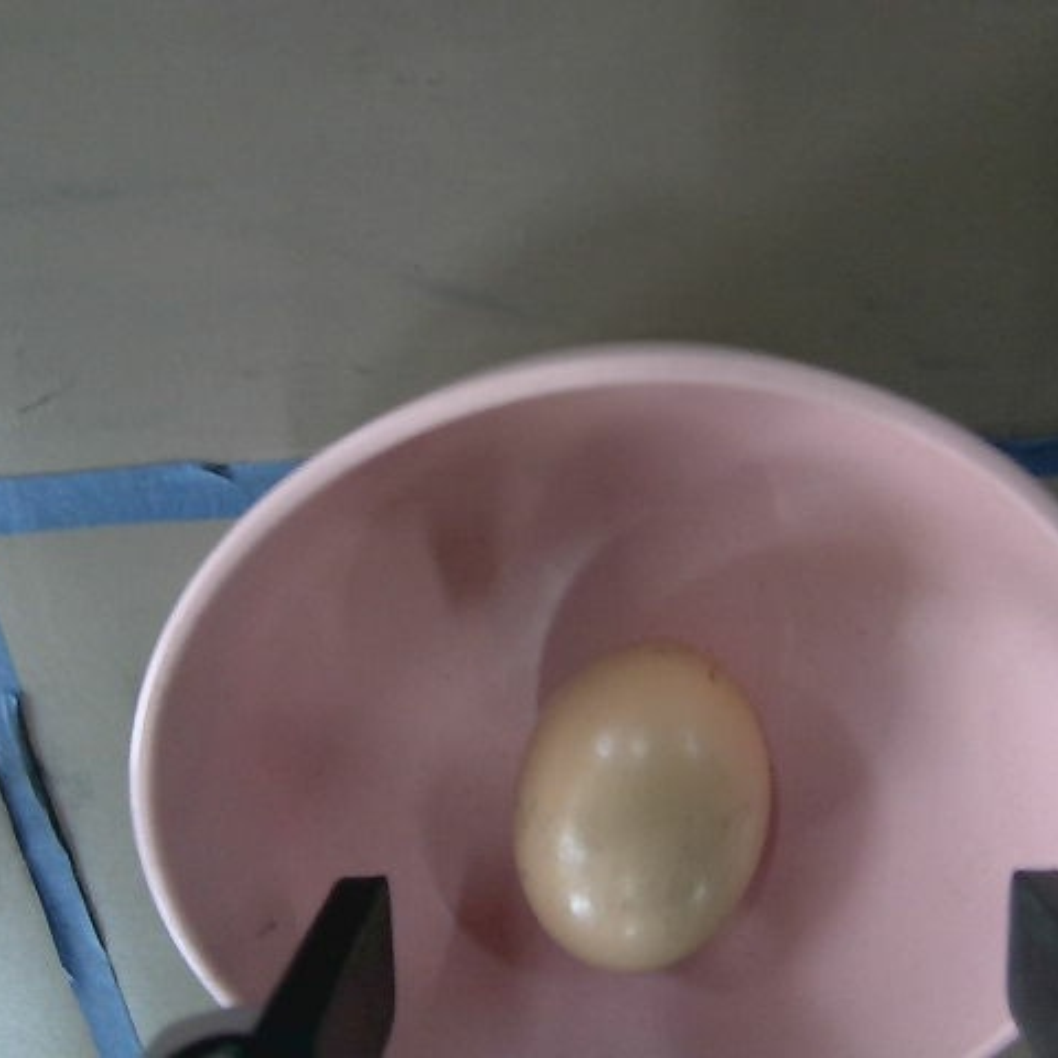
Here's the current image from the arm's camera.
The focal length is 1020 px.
Query: What's the grasp width for the egg at (640, 805) in meters?
Result: Around 0.042 metres.
Query: Where along the depth axis is the egg at (640, 805), counting from the camera in meters?
Result: Around 0.161 metres.
Query: What's the straight distance from the pink bowl at (895, 616) over to the egg at (640, 805) in meters?
Result: Around 0.052 metres.
